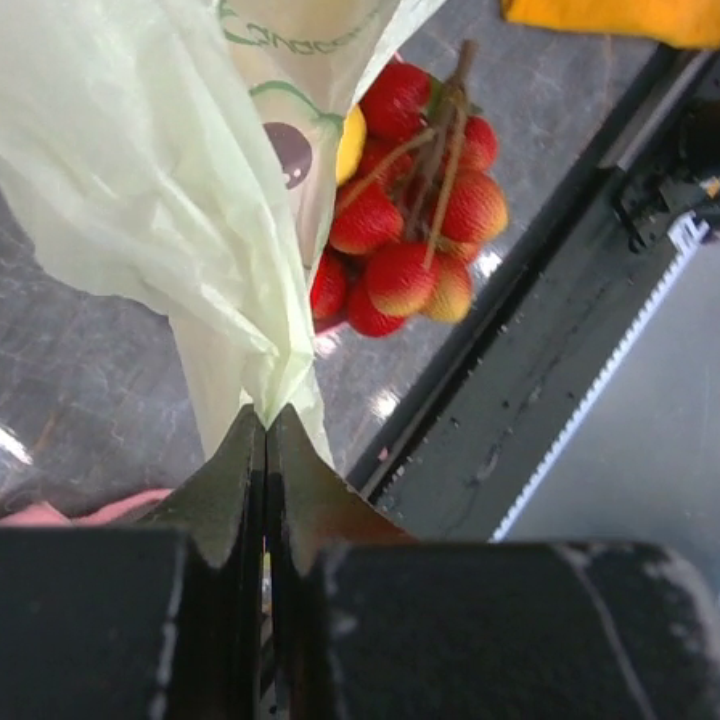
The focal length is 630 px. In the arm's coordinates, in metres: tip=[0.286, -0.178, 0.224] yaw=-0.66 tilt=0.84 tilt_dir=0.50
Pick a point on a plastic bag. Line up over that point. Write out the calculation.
Plastic bag: at (127, 76)
Going straight down, the gripper lands at: (111, 324)
Gap right in the picture ~ -0.029 m, after correcting for the viewing angle (in raw pixels, the point is right of the landing spot)
Gap up in the picture ~ 0.076 m
Picture right, in the arm's axes = (cos(yaw), sin(yaw)) = (cos(-0.66), sin(-0.66)) = (0.790, -0.613)
Picture up, in the arm's axes = (-sin(yaw), cos(yaw)) = (0.613, 0.790)
Move = gap right * picture right + gap up * picture up = -0.029 * (0.790, -0.613) + 0.076 * (0.613, 0.790) = (0.024, 0.078) m
New position = tip + move = (0.286, -0.178) + (0.024, 0.078) = (0.310, -0.100) m
Distance to move = sqrt(0.024**2 + 0.078**2) = 0.082 m
Lined up before the move (within 0.02 m)? 0.082 >= 0.02, so no
